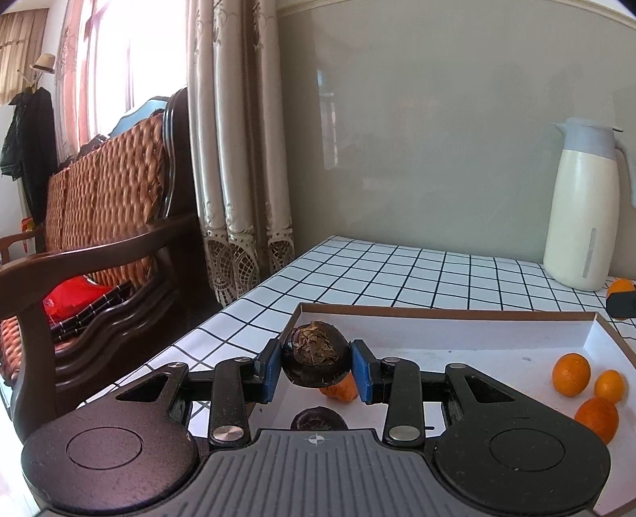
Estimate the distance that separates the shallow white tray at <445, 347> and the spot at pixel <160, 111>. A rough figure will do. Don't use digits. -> Thirty-two inches
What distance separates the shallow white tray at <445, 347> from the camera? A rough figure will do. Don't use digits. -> Ten inches
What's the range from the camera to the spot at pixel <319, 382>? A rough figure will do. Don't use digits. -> Five inches
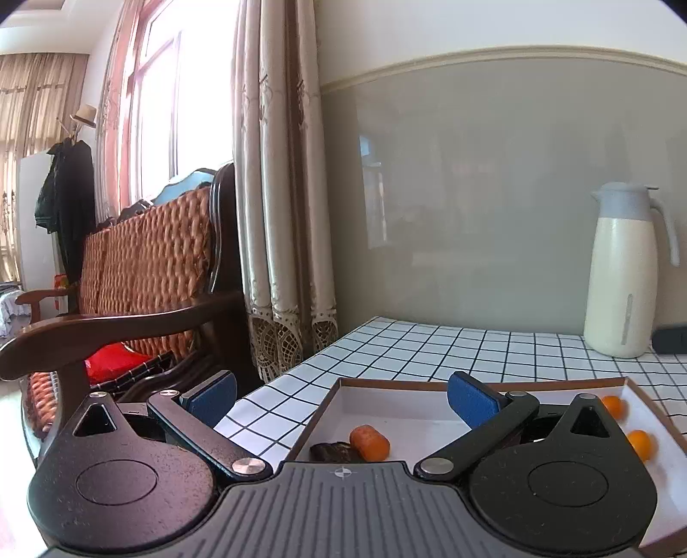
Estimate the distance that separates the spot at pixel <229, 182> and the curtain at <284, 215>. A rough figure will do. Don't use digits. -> Eight inches
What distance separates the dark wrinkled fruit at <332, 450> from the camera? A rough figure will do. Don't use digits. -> Nine inches
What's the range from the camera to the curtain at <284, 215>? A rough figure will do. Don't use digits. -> Twenty-five inches
